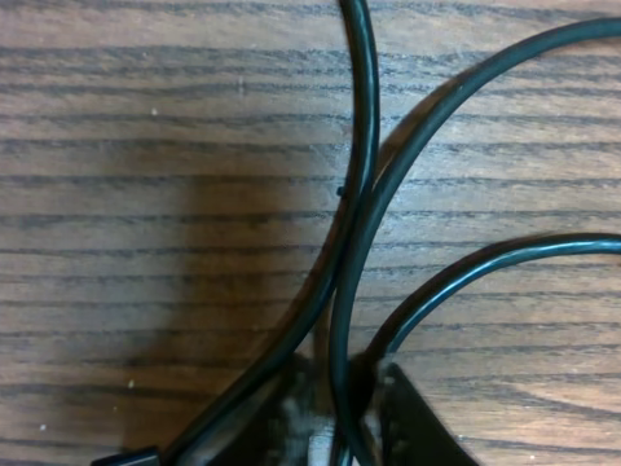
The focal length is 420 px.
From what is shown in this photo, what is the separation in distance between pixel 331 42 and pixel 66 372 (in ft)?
0.299

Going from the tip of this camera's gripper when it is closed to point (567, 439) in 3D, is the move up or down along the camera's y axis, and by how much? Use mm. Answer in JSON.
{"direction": "down", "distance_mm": 21}

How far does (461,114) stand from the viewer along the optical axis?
96mm

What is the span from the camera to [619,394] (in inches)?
4.11

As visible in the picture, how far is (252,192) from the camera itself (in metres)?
0.094

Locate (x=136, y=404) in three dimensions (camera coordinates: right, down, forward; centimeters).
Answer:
(-3.8, 3.8, 9.6)

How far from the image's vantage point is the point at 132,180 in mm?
92

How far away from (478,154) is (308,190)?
41mm

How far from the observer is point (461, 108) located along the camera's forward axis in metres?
0.095

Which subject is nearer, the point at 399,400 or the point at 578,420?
the point at 399,400

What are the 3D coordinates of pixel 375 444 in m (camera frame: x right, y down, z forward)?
(0.015, 0.050, 0.097)

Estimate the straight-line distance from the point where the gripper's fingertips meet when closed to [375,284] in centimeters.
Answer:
2.3

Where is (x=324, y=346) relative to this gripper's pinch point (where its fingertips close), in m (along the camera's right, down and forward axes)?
(-0.005, -0.008, 0.003)

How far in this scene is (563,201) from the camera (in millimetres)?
99

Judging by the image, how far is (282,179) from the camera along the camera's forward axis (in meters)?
0.094

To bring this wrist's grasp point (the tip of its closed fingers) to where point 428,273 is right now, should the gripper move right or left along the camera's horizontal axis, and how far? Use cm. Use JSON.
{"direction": "right", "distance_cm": 2.0}

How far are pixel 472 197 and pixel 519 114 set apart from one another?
23 millimetres

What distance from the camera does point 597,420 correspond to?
4.12 inches

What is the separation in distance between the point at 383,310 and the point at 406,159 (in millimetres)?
35

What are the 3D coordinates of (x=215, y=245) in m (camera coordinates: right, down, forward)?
(-0.020, 0.003, 0.094)

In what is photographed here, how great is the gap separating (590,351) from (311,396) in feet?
0.242

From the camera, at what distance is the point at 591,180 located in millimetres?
99

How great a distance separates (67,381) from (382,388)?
0.221 feet
